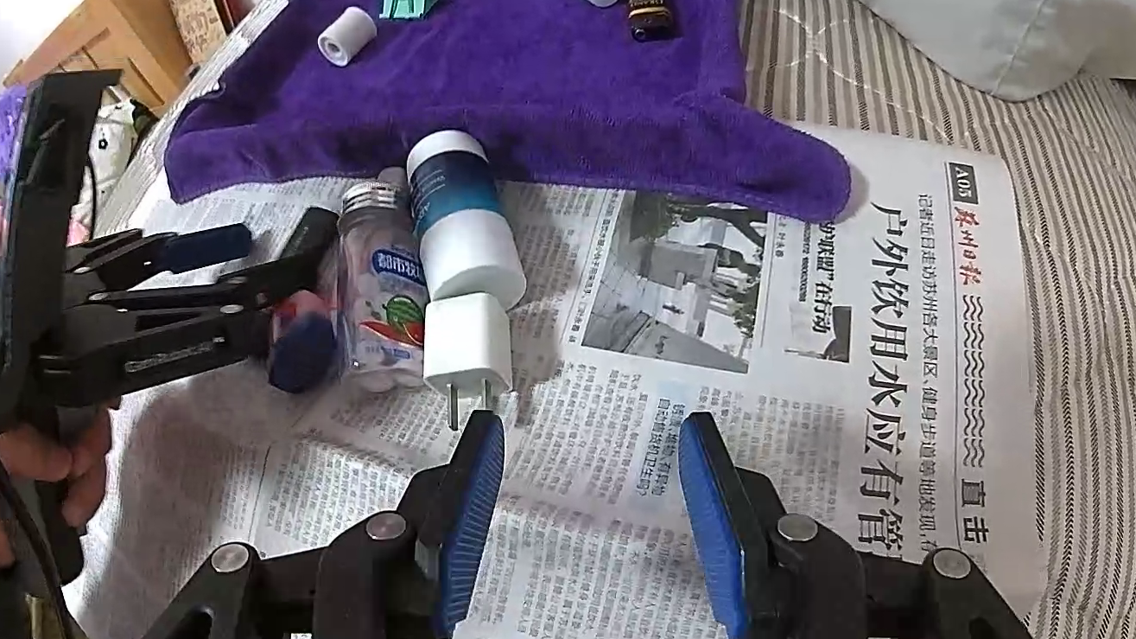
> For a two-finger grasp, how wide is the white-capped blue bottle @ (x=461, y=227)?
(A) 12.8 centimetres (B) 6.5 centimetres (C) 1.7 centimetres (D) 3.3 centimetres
D
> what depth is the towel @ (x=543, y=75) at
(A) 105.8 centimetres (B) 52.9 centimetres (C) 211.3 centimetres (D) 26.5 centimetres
D
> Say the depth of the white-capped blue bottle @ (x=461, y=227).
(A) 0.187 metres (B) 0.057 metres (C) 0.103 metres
A
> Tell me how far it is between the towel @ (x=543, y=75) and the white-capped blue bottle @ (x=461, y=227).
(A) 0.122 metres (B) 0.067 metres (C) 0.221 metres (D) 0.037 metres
A
